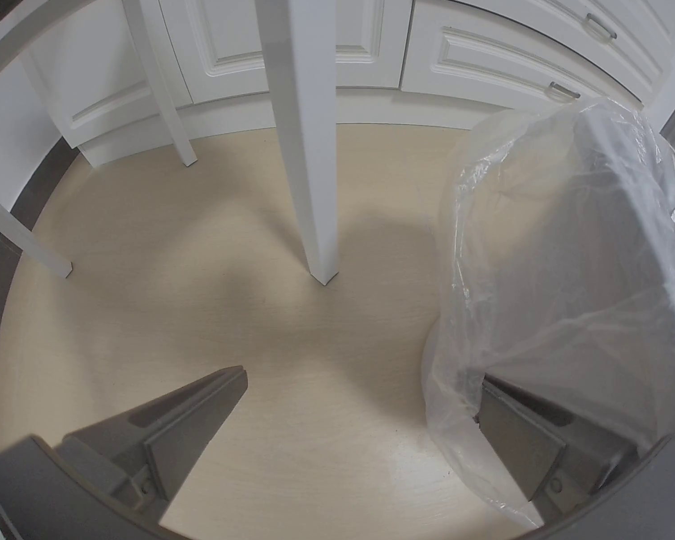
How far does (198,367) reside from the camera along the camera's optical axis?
234 millimetres

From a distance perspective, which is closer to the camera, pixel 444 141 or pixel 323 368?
pixel 323 368

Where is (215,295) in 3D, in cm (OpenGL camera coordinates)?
(-15.3, -3.3, -27.2)

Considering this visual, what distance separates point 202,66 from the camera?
28.5cm

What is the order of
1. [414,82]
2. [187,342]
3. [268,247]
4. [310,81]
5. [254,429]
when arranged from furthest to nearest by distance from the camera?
[414,82], [268,247], [187,342], [254,429], [310,81]

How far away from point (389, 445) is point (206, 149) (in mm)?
577

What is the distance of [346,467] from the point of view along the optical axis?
0.192 meters

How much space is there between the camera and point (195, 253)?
0.300 metres

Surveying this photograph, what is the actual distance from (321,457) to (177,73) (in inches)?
24.08

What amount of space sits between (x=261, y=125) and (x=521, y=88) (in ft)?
1.862

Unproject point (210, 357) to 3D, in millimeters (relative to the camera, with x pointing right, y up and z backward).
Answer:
(-146, -101, -240)

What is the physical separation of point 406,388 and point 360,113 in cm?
48.9

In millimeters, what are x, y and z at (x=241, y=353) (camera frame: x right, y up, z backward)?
(-107, -93, -243)

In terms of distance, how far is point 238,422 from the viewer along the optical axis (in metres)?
0.210

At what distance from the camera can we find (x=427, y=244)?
1.002ft

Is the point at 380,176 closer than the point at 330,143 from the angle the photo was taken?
No

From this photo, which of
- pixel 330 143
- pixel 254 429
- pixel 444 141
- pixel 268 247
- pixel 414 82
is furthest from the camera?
pixel 444 141

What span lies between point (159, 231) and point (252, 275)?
19.8cm

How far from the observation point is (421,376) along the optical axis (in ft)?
0.757

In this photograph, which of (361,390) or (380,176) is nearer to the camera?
(361,390)

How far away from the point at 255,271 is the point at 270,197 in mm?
127

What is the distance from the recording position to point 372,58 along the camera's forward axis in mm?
306

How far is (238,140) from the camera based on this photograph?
419 mm
